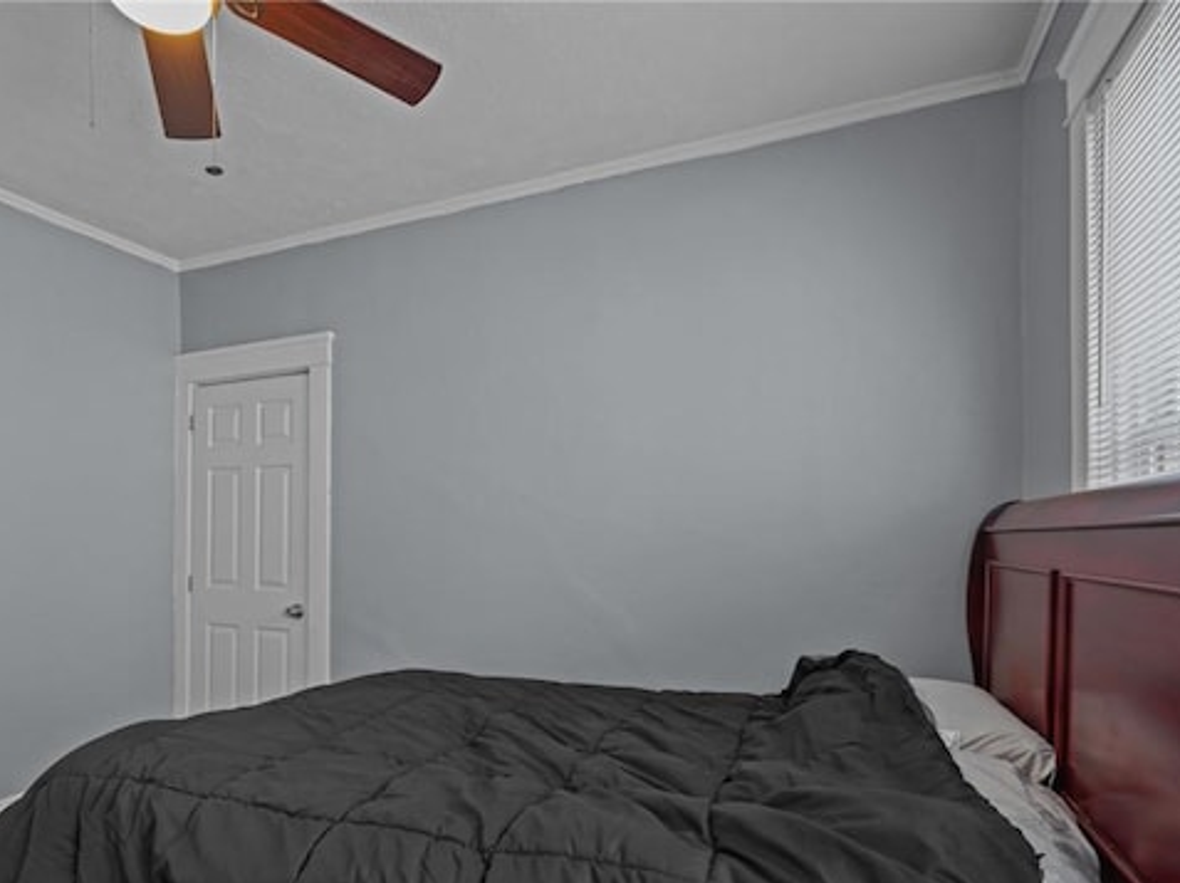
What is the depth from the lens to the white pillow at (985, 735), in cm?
169.2
